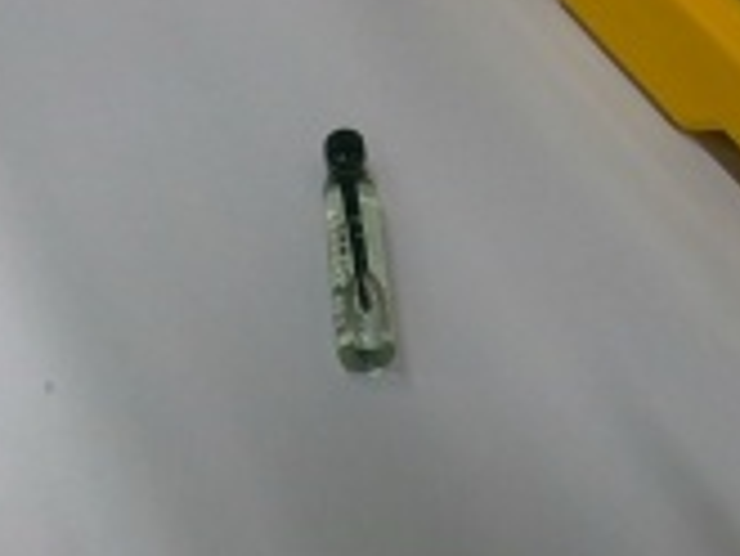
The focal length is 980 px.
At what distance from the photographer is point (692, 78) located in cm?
21.6

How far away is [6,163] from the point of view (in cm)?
18.4

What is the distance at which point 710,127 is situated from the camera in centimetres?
21.6

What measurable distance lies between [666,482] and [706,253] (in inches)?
2.23

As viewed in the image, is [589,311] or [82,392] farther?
[589,311]

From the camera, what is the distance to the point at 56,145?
0.19m

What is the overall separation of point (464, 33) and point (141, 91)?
0.08 metres

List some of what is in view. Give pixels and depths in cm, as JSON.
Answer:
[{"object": "vial", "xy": [361, 244], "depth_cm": 17.8}]

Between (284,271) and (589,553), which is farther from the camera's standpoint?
(284,271)

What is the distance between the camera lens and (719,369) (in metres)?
0.18

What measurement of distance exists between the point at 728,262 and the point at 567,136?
0.04 m

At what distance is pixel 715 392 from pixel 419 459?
5.9 centimetres

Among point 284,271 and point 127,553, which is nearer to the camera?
point 127,553

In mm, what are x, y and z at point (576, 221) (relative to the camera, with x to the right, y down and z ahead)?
(42, -11, 200)

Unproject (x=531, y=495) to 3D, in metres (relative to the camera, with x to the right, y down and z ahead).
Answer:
(0.026, 0.036, 0.158)

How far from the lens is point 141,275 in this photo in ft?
0.57

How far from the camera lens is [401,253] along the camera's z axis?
0.614 ft

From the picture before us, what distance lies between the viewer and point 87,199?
0.598 feet
